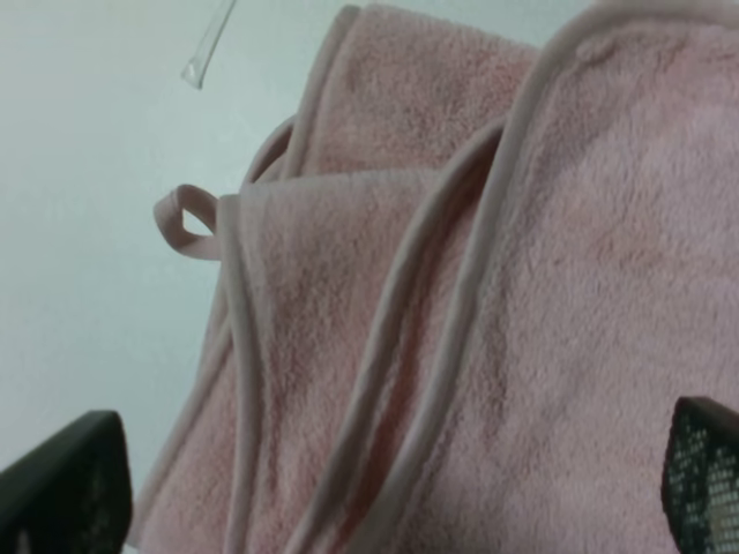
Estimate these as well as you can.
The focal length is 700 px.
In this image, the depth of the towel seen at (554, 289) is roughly 154mm.
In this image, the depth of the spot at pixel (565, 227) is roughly 154mm.
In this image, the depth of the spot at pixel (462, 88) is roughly 185mm.
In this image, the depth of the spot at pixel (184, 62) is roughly 239mm.
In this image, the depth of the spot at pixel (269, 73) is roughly 229mm.
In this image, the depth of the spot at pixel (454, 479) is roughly 159mm.
